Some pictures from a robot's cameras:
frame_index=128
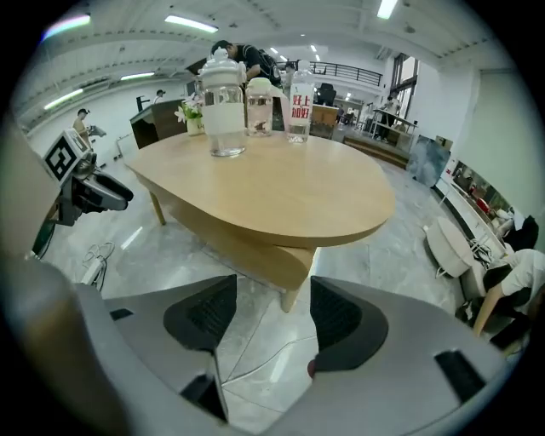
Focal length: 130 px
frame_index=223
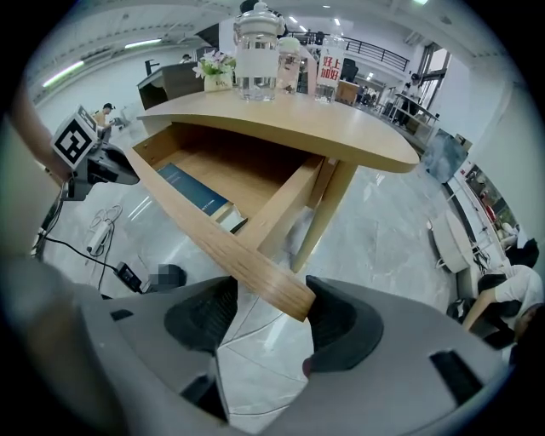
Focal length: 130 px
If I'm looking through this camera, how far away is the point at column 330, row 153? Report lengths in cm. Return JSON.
{"answer_cm": 9.9}
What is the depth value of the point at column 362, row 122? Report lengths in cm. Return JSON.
{"answer_cm": 17.8}
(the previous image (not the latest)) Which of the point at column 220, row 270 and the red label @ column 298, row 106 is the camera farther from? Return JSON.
{"answer": "point at column 220, row 270"}
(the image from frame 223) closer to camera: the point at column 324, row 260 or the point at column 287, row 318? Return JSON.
{"answer": "point at column 287, row 318"}
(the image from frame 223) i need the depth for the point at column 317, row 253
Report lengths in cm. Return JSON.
{"answer_cm": 49.3}
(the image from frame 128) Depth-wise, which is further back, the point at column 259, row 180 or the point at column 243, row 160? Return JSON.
{"answer": "point at column 243, row 160"}
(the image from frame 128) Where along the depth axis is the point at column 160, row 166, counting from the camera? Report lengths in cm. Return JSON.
{"answer_cm": 21.2}
